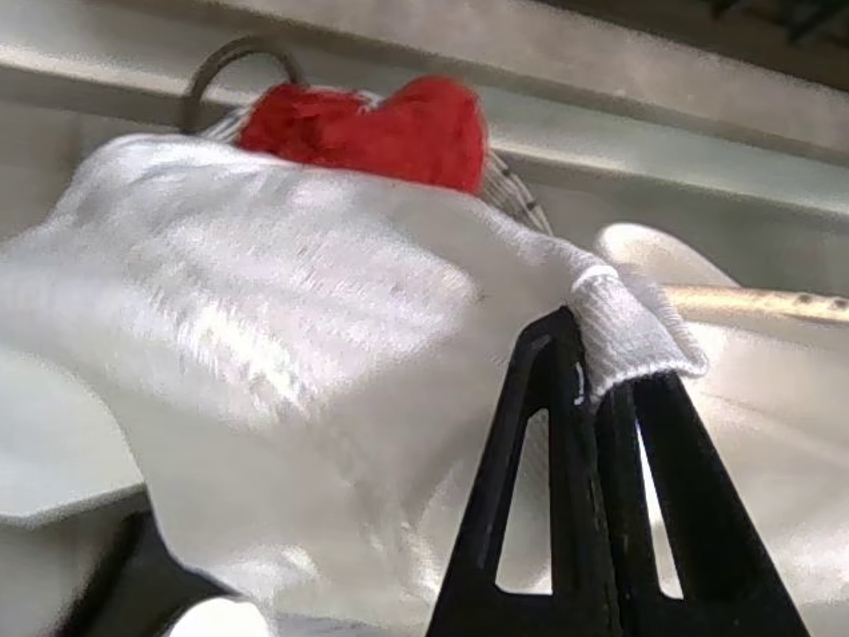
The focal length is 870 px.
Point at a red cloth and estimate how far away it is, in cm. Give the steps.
Location: (414, 139)
Edge pixels: (261, 99), (485, 140)
Size in pixels = sqrt((485 - 261)^2 + (140 - 99)^2) = 228 px
True size ≈ 19.2 cm
Distance from the camera = focal length * true size / size in pixels = 870 * 19.2 / 228 = 73.3 cm
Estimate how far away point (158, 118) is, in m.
0.992
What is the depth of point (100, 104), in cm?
96.4
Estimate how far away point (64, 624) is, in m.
0.868
